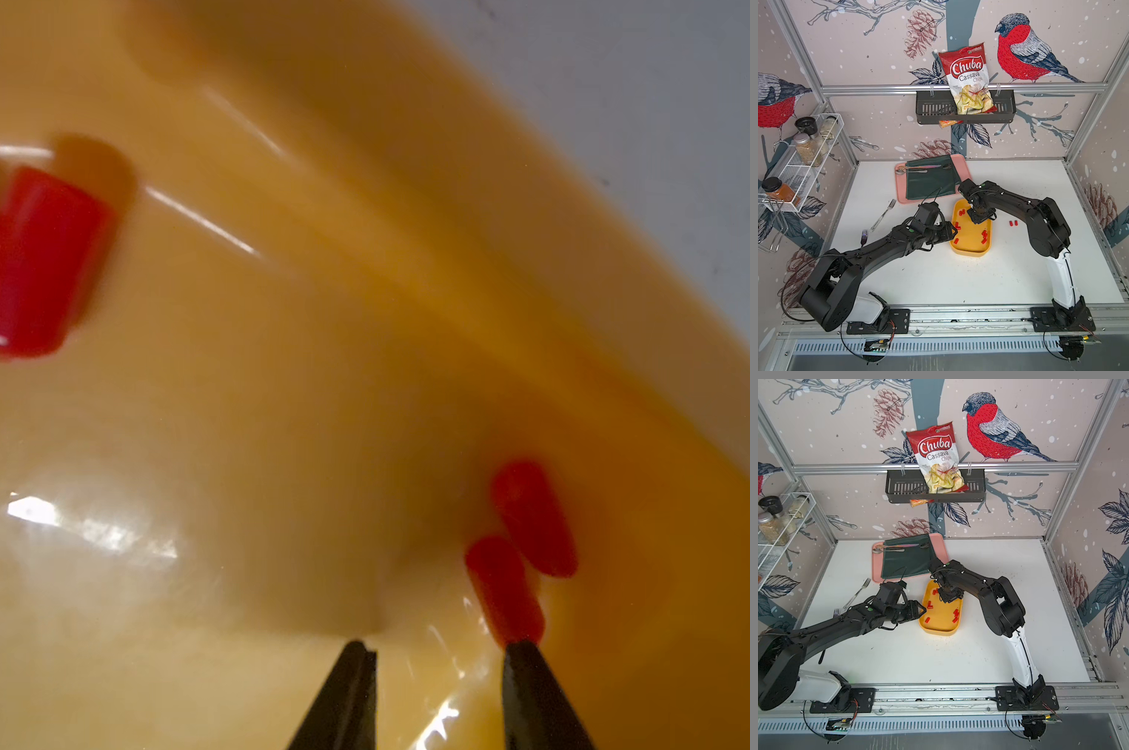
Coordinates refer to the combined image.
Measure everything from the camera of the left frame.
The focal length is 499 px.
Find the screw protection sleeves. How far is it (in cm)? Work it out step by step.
Pixel: (504, 588)
Edge pixels: (478, 601), (530, 583)
Apparent size = sqrt((530 - 478)^2 + (601 - 583)^2) = 55 px
Actual size: about 1.1 cm
Distance = focal length * actual size / apparent size = 499 * 1.1 / 55 = 10.0 cm
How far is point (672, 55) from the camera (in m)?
0.087
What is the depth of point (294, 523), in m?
0.091
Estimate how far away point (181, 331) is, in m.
0.079
